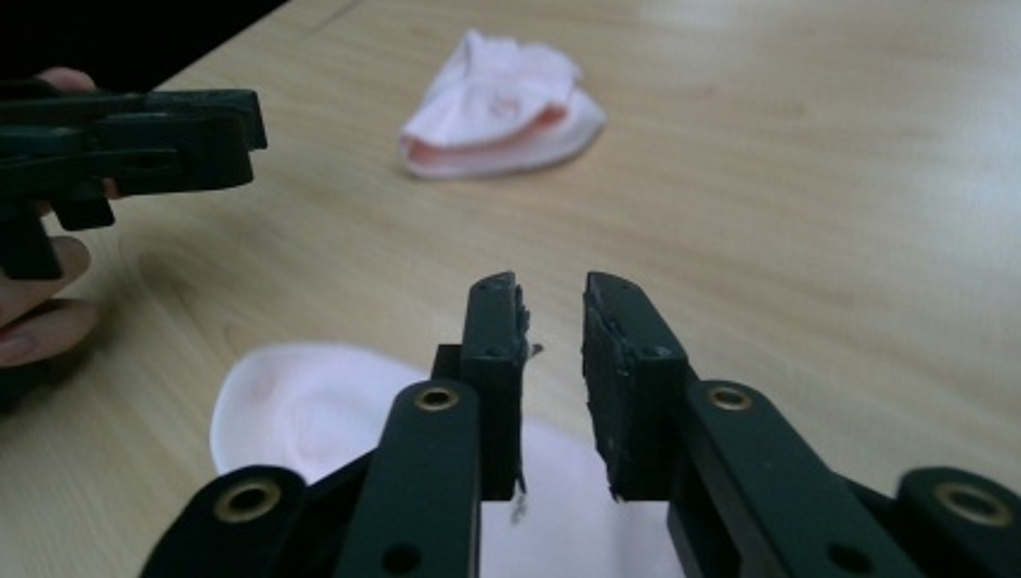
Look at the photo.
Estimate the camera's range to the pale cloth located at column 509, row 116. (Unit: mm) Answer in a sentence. The pale cloth located at column 509, row 116 sits 233 mm from the camera.
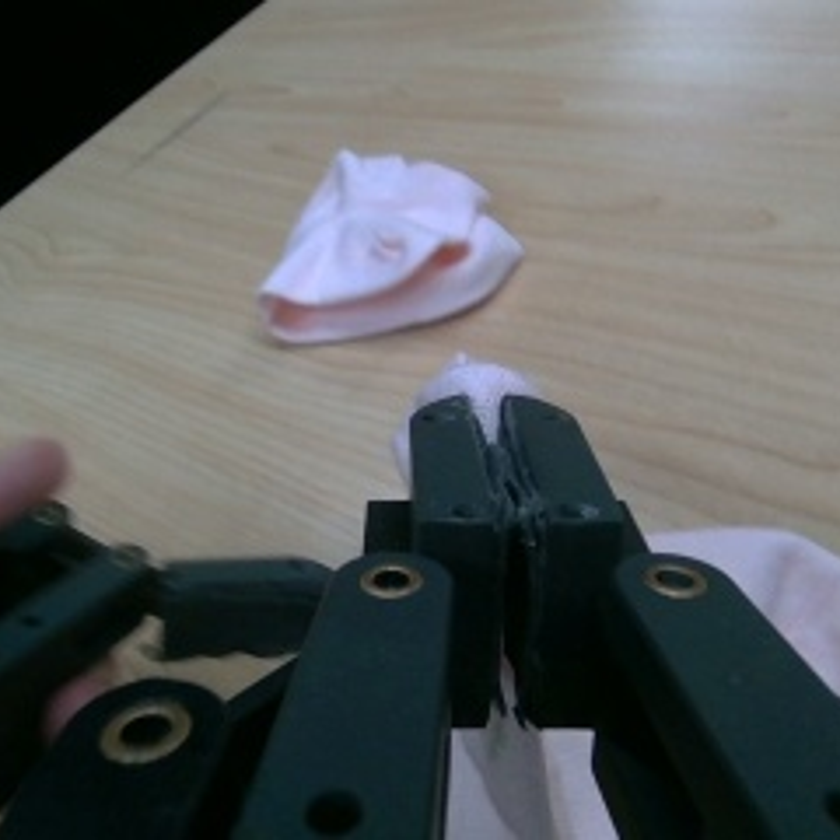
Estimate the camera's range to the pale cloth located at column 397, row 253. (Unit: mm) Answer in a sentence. The pale cloth located at column 397, row 253 sits 266 mm from the camera.
